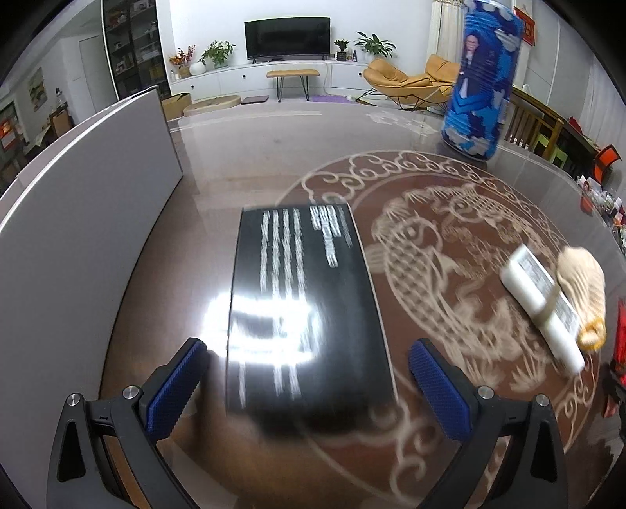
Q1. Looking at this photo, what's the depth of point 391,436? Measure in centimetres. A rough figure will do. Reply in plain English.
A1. Along the camera's viewing axis, point 391,436 is 8 centimetres out.

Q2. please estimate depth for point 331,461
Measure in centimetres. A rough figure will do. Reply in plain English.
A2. Point 331,461 sits 8 centimetres from the camera.

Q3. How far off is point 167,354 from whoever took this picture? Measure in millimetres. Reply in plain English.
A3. The estimated depth of point 167,354 from the camera is 107 millimetres.

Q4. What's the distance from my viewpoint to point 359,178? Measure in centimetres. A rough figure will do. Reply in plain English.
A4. The estimated depth of point 359,178 from the camera is 19 centimetres.

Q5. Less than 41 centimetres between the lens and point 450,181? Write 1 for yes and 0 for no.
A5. 1

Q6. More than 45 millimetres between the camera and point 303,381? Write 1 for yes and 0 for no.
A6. 1

